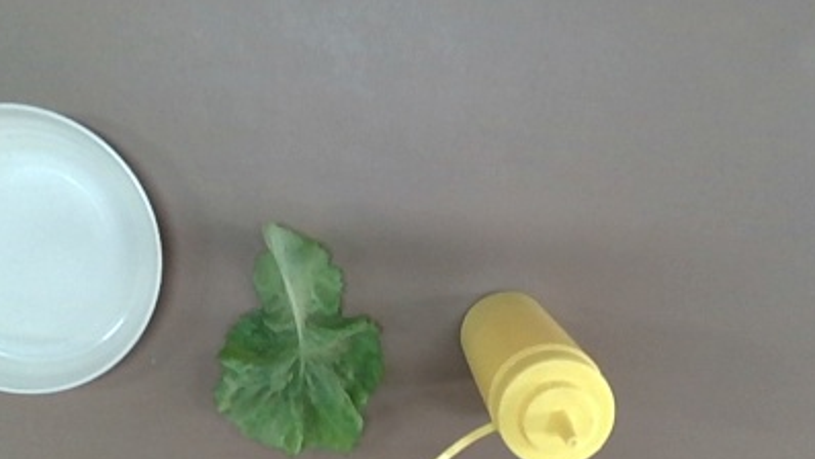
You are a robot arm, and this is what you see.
Prompt: In this image, which is closer: the lettuce leaf or the yellow squeeze bottle at <549, 400>?
Response: yellow squeeze bottle

Prompt: What's the minimum gripper opening that fits around the lettuce leaf, in inches? A rough figure will do. Digits only.
Response: 4

Prompt: Any idea how far the lettuce leaf at <299, 363> is from the yellow squeeze bottle at <549, 400>, in inches? A rough figure will do. Digits only.
Response: 8

